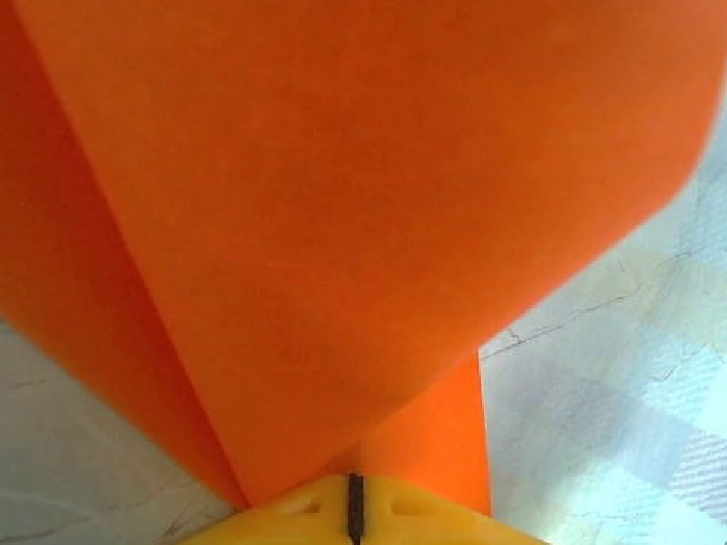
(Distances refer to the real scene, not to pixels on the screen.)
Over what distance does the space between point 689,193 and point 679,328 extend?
0.194 ft

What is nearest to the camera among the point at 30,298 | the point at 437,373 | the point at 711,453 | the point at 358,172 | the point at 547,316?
the point at 30,298

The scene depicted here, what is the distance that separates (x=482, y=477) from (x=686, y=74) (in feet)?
0.33

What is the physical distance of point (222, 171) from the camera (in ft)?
0.20

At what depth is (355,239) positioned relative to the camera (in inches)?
2.98

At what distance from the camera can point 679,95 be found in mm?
134

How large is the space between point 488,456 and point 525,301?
38 millimetres

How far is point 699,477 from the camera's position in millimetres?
339

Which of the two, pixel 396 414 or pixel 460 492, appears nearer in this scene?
pixel 396 414

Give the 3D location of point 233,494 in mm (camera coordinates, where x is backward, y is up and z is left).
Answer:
(-76, -29, 17)

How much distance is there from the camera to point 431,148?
0.259 ft

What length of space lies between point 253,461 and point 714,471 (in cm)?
39.3

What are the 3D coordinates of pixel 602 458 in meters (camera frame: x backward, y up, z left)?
(-0.190, -0.060, -0.077)

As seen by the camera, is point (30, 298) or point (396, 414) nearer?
point (30, 298)

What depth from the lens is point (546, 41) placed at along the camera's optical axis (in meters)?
0.09

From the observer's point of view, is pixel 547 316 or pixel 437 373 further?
pixel 547 316

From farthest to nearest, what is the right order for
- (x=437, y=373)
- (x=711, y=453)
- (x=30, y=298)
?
(x=711, y=453), (x=437, y=373), (x=30, y=298)

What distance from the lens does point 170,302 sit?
61mm

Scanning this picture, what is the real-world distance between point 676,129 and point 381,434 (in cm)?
10.3

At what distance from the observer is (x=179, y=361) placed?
6.4 centimetres

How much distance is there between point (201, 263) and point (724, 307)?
0.25m

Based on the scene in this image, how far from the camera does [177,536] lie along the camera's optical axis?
7.2cm

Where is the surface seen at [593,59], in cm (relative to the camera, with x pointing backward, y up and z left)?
(-10.0, 3.6, -3.8)
